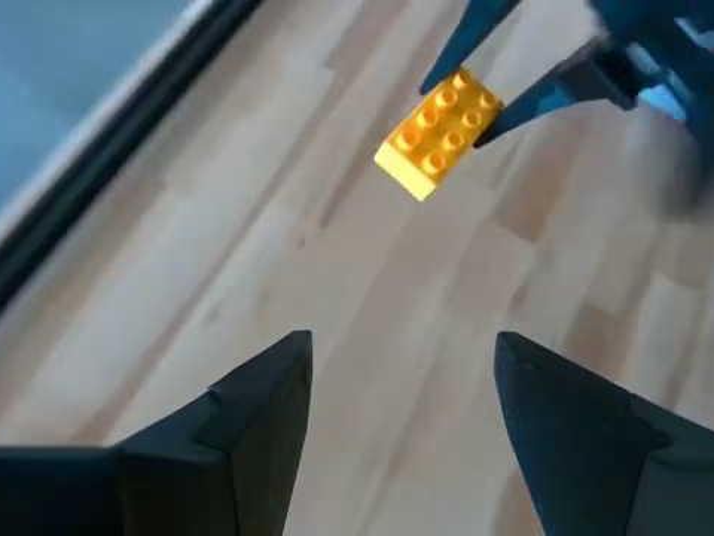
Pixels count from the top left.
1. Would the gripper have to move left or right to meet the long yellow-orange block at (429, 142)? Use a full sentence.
With the gripper as reference, the long yellow-orange block at (429, 142) sits to the right.
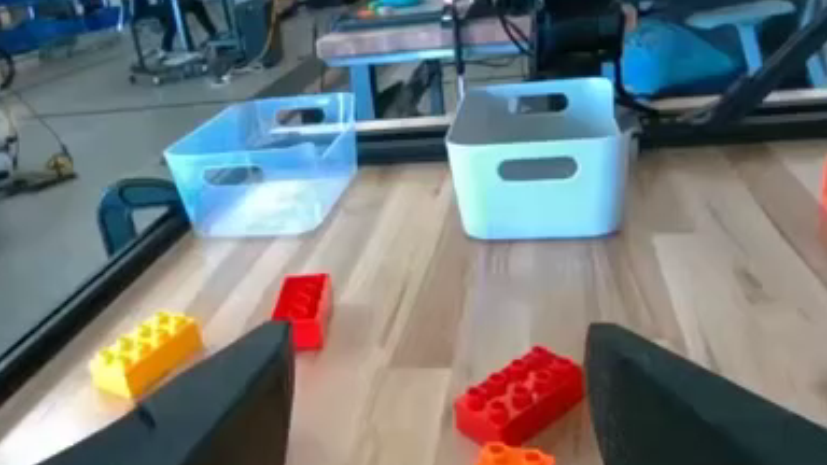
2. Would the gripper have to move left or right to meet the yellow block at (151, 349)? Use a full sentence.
With the gripper as reference, the yellow block at (151, 349) sits to the left.
